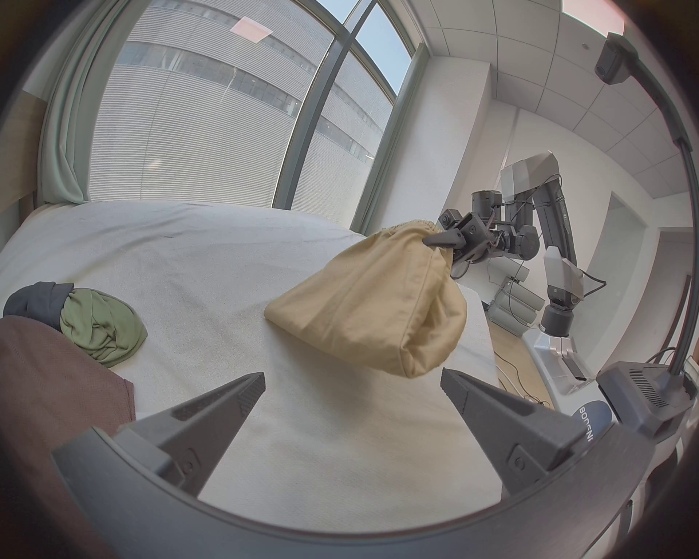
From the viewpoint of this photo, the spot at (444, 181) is 5.7 ft away.
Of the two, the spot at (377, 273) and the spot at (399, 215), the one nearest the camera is the spot at (377, 273).
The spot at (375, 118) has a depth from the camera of 5.3 ft.
